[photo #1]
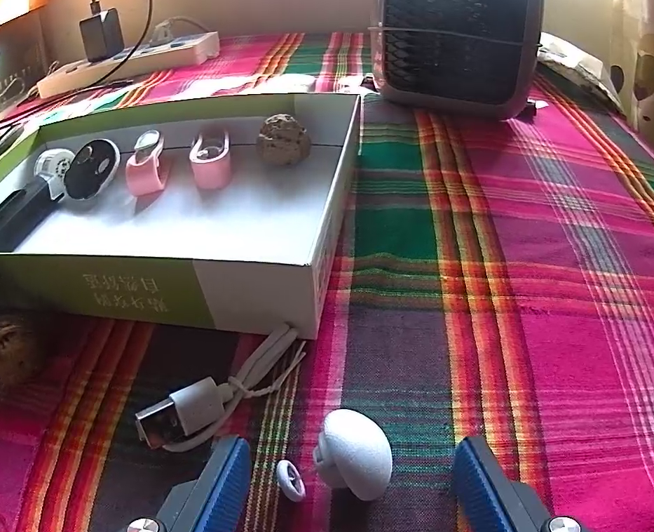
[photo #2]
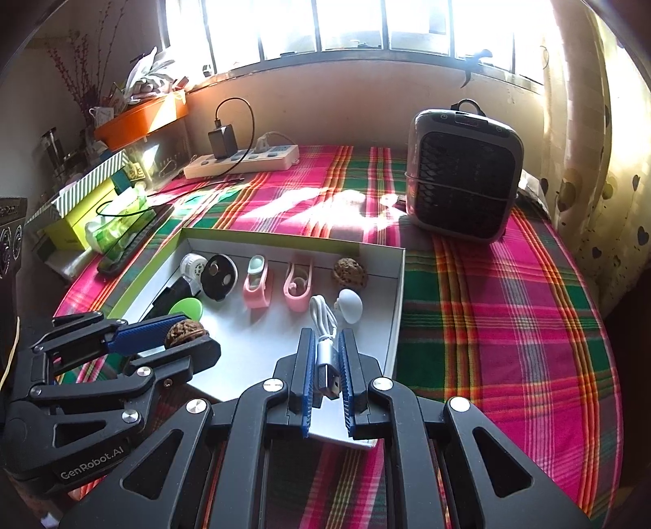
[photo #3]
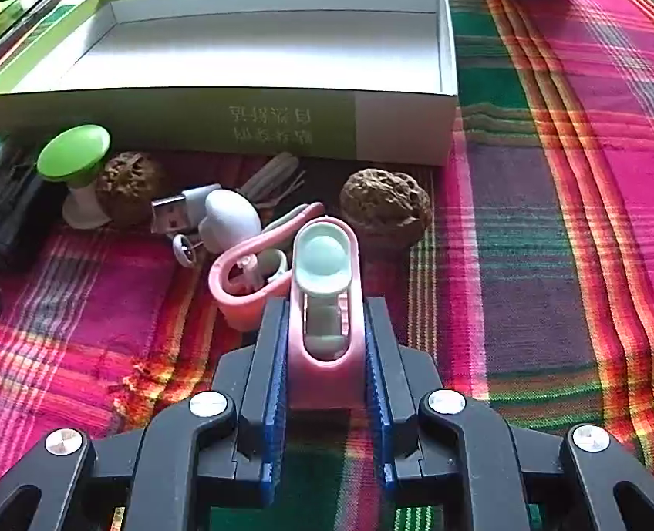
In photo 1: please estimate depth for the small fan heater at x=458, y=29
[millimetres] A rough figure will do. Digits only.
251

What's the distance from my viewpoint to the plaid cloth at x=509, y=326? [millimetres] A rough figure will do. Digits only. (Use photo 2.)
169

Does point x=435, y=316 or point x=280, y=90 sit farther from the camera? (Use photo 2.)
point x=280, y=90

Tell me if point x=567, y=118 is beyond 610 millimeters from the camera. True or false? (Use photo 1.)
False

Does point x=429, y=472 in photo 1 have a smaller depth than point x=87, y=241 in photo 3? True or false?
True

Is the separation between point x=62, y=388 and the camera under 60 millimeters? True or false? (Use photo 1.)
False

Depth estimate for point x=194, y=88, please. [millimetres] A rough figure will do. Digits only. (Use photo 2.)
469

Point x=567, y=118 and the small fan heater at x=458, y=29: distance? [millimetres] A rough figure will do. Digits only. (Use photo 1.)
144

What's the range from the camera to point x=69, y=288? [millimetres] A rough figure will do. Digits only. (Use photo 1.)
152

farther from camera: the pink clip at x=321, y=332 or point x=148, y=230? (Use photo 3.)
point x=148, y=230

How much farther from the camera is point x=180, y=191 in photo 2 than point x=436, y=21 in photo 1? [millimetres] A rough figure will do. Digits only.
183

